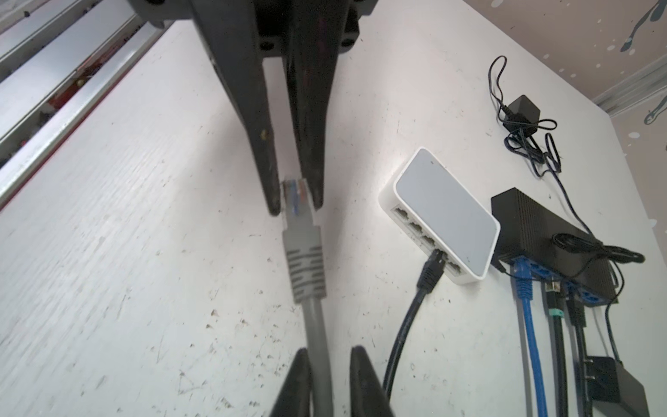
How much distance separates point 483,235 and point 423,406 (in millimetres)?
135

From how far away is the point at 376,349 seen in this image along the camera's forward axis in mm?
199

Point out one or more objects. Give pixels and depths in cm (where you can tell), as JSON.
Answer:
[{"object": "black cable", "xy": [429, 272]}, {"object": "grey cable", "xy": [316, 330]}, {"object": "white switch", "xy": [443, 209], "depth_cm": 24.4}]

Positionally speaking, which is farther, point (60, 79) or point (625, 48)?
point (625, 48)

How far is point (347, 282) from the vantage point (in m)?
0.207

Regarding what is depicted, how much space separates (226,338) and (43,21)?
0.222 metres

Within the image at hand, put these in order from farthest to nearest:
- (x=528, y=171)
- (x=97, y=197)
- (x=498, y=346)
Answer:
(x=528, y=171), (x=498, y=346), (x=97, y=197)

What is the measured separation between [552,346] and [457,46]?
37.3 centimetres

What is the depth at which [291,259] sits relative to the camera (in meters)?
0.096

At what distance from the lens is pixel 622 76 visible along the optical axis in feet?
1.956

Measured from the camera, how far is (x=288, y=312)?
7.21 inches

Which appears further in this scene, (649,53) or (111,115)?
(649,53)

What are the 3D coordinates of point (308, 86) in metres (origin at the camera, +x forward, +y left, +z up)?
(0.096, 0.008, 0.039)

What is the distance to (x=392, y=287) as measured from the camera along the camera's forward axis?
222 mm

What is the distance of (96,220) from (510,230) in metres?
0.323

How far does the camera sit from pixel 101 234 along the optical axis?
0.510 ft

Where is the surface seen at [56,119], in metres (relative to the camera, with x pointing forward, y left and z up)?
(0.165, 0.161, 0.049)

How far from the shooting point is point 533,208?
0.295m
